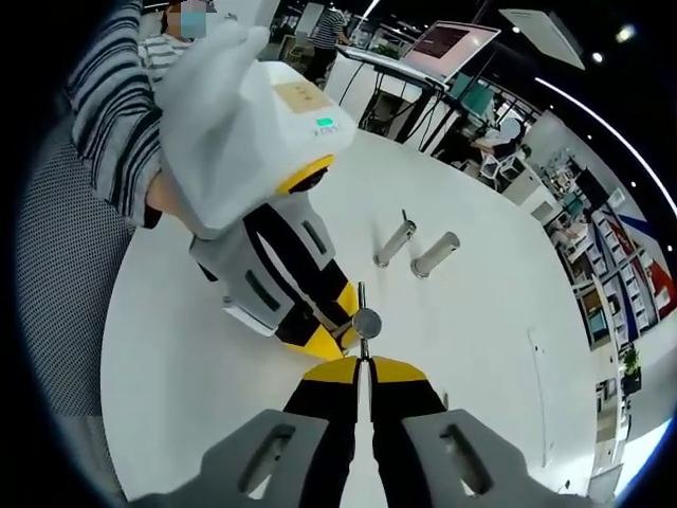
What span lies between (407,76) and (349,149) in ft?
0.835

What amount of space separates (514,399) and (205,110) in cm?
39.9

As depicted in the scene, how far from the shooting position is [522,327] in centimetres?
28.8

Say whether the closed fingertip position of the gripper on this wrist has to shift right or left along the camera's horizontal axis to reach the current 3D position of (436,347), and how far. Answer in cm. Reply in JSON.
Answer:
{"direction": "right", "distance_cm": 8.5}

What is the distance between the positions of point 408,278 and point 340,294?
0.117m

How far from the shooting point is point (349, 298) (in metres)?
0.161

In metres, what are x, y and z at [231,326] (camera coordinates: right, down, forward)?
(-0.095, 0.054, 0.152)

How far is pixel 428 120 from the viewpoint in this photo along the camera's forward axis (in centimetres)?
159.3

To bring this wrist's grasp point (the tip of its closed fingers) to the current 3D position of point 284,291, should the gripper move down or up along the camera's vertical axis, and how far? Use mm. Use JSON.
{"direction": "up", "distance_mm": 43}

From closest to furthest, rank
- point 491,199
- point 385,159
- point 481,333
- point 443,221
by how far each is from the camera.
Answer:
point 481,333 < point 443,221 < point 385,159 < point 491,199

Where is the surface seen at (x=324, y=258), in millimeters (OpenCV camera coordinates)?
(-19, 0, 151)

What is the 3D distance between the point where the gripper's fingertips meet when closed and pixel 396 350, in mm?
81

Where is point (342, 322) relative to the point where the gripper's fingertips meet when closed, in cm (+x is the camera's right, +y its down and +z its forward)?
(-1.1, -1.4, 3.9)

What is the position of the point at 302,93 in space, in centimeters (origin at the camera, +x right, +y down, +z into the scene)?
(-1.7, -5.7, 6.0)

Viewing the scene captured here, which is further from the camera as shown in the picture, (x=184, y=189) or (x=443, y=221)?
(x=443, y=221)

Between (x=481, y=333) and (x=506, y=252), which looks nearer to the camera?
(x=481, y=333)

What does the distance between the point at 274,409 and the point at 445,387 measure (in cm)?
16.5

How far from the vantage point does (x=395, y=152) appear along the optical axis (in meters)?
0.421

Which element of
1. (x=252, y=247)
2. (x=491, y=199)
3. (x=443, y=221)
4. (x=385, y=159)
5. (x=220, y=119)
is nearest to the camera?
(x=220, y=119)

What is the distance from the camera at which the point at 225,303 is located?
99 mm

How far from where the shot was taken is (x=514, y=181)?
101.18 inches

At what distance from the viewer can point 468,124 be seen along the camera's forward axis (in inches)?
84.77

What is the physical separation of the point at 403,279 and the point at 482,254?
20.1 centimetres

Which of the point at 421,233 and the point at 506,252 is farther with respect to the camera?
the point at 506,252

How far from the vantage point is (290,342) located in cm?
12.4

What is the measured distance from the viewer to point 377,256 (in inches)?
9.64

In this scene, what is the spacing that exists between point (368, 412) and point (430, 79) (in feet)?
1.926
